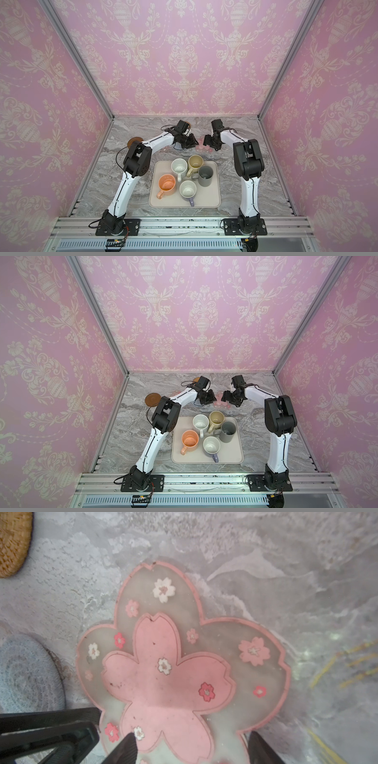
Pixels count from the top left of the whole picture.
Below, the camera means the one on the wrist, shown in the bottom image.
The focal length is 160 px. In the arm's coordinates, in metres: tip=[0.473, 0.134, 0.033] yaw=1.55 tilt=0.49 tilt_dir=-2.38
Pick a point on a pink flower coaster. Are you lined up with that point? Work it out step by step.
Pink flower coaster: pixel (171, 678)
Spot straight below the gripper: (196, 727)
Offset right in the picture ≈ -0.017 m
Offset up in the picture ≈ 0.030 m
Picture right, in the arm's axes = (cos(yaw), sin(yaw)) = (cos(1.55), sin(1.55)) = (0.021, 1.000)
Picture up, in the arm's axes = (-sin(yaw), cos(yaw)) = (-1.000, 0.021)
Move = offset right × picture right + offset up × picture up = -0.017 × (0.021, 1.000) + 0.030 × (-1.000, 0.021) = (-0.030, -0.016) m
New position = tip + move = (0.473, 0.134) + (-0.030, -0.016) = (0.443, 0.118) m
Length of the move = √((-0.030)² + (-0.016)²) = 0.034 m
Lined up (within 0.02 m)? 0.034 ≥ 0.02, so no
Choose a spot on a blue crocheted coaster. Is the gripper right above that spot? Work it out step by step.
Blue crocheted coaster: pixel (27, 673)
Spot straight below the gripper: (196, 727)
Offset right in the picture ≈ -0.171 m
Offset up in the picture ≈ 0.019 m
Picture right, in the arm's axes = (cos(yaw), sin(yaw)) = (cos(1.55), sin(1.55)) = (0.021, 1.000)
Picture up, in the arm's axes = (-sin(yaw), cos(yaw)) = (-1.000, 0.021)
Move = offset right × picture right + offset up × picture up = -0.171 × (0.021, 1.000) + 0.019 × (-1.000, 0.021) = (-0.023, -0.171) m
New position = tip + move = (0.473, 0.134) + (-0.023, -0.171) = (0.450, -0.037) m
Length of the move = √((-0.023)² + (-0.171)²) = 0.173 m
Lined up (within 0.02 m)? 0.173 ≥ 0.02, so no
